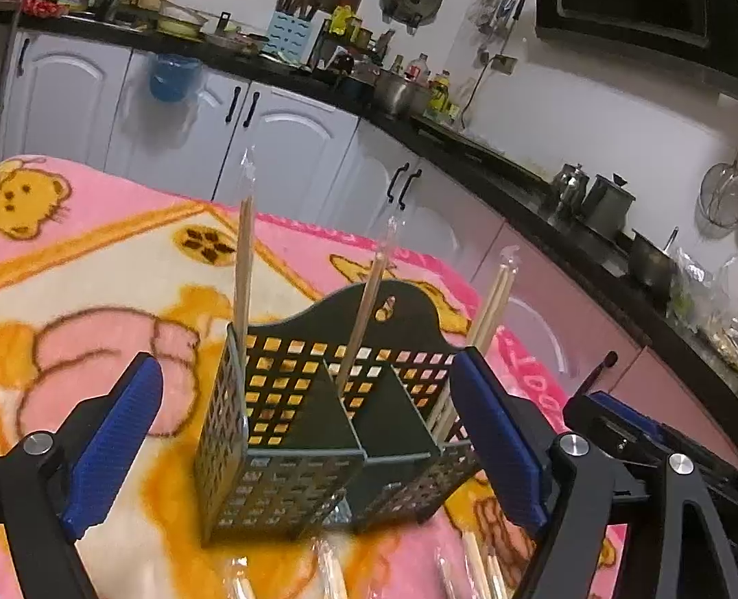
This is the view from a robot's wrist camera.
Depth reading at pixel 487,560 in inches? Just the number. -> 11.3
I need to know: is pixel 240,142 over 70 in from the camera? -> no
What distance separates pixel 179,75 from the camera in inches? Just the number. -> 39.2
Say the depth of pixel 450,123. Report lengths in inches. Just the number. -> 63.9
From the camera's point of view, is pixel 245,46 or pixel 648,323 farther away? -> pixel 245,46
